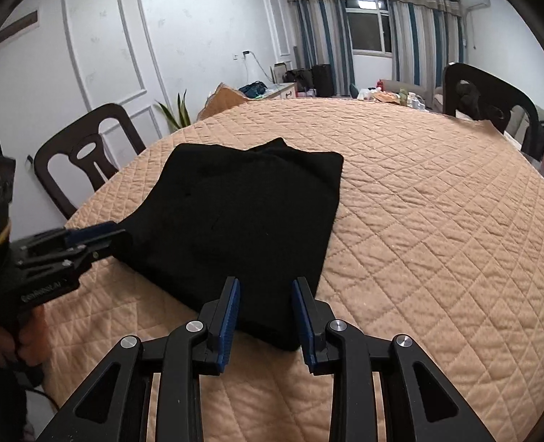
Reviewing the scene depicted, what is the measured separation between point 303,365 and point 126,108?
1.698 m

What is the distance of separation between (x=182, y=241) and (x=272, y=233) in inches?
2.83

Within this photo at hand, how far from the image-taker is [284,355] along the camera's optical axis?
116mm

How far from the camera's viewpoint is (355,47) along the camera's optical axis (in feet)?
9.298

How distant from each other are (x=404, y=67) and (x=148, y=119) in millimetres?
3965

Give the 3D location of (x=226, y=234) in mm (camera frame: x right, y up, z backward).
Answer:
(-33, -10, -159)

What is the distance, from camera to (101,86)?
0.908 meters

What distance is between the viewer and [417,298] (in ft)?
0.408

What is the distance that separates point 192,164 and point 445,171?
1.066 feet

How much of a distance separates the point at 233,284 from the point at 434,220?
0.190m

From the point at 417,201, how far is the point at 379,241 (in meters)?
0.079

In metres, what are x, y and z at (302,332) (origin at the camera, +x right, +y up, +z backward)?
(0.013, -0.045, -0.082)

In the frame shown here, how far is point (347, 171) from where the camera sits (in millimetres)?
248

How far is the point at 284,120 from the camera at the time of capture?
1.367ft

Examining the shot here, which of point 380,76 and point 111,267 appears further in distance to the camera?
point 380,76

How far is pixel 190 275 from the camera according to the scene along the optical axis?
0.480 ft

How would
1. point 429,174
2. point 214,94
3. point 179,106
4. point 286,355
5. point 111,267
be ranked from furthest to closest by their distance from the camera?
point 179,106
point 214,94
point 429,174
point 111,267
point 286,355

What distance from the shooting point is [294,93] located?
2722 millimetres

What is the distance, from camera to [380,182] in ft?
0.736

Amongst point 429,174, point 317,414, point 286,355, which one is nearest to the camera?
point 317,414

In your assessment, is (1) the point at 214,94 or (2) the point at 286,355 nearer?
(2) the point at 286,355

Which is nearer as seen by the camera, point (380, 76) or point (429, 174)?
point (429, 174)

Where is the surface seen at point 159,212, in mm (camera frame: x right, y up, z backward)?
(-109, 9, -196)
